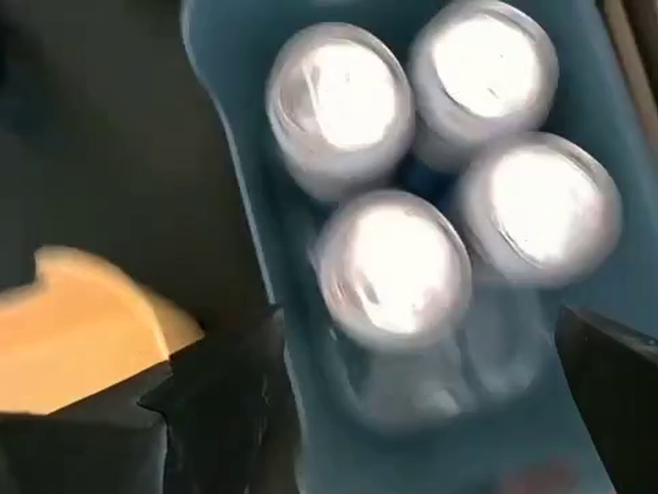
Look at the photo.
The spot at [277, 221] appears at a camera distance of 30 cm.
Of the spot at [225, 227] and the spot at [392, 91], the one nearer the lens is the spot at [392, 91].
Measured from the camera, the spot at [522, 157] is 18 cm away.
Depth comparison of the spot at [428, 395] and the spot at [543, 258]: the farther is the spot at [428, 395].
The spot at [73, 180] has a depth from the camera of 31 cm.
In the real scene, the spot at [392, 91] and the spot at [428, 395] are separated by 19 cm, point to point.
